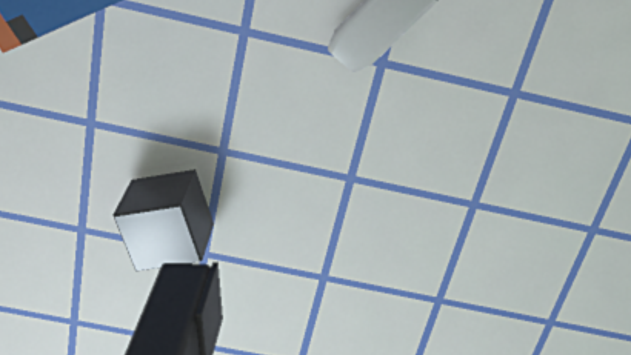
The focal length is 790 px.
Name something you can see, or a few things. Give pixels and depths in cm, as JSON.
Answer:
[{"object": "plug", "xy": [391, 8], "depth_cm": 25.4}, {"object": "block", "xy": [165, 220], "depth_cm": 28.2}]

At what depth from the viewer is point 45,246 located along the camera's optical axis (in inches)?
12.72

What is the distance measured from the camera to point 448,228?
0.306 meters

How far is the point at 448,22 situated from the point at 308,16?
0.047 m

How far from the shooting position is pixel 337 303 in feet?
1.079

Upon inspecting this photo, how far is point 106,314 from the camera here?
1.114 ft

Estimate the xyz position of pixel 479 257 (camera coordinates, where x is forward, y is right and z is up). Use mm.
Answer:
(312, 65, -32)

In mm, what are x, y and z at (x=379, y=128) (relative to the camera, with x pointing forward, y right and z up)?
(285, 23, 18)

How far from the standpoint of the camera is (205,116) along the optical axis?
0.288 m

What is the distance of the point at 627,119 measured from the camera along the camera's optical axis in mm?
276

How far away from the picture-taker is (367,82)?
0.276 metres

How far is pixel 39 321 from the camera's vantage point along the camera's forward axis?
1.129 feet
